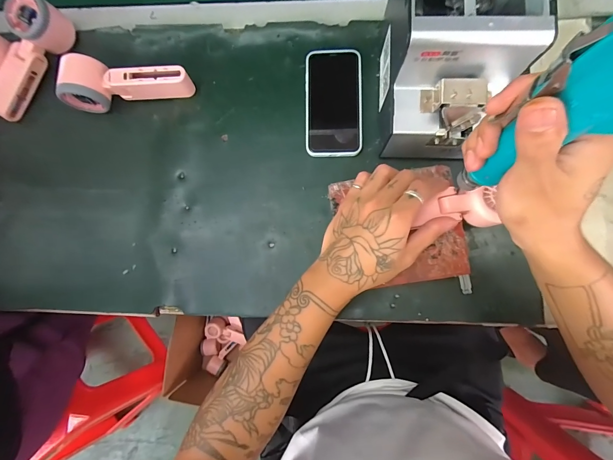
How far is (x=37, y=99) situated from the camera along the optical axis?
446mm

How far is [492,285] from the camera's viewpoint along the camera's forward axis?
386 millimetres

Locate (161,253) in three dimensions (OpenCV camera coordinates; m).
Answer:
(-0.200, 0.032, 0.417)

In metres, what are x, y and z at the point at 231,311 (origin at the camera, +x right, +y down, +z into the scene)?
(-0.095, 0.104, 0.386)

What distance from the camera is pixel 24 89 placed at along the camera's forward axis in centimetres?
42.7

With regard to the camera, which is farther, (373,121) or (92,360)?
(92,360)

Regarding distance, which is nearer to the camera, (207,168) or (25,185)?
(207,168)

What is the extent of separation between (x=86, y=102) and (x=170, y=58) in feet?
0.422

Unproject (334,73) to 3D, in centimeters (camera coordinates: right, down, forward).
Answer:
(3.9, -21.4, 41.4)

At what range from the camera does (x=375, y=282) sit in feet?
1.018

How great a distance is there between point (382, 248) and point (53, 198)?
54.2 cm

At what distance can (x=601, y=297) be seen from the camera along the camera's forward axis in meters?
0.244

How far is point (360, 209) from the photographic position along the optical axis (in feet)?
1.025

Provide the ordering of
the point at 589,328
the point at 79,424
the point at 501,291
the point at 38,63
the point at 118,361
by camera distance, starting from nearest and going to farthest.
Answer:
the point at 589,328, the point at 501,291, the point at 38,63, the point at 79,424, the point at 118,361

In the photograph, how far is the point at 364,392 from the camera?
479 mm

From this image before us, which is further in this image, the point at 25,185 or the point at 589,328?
the point at 25,185

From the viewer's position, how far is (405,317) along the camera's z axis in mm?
383

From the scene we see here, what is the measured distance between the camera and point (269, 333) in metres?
0.324

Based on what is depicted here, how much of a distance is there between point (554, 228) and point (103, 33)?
58.5cm

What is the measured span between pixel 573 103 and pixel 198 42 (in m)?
0.448

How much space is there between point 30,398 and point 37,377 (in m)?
0.034

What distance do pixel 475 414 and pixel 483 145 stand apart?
41.8 centimetres

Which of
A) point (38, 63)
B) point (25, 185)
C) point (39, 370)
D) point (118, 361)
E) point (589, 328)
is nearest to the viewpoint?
point (589, 328)
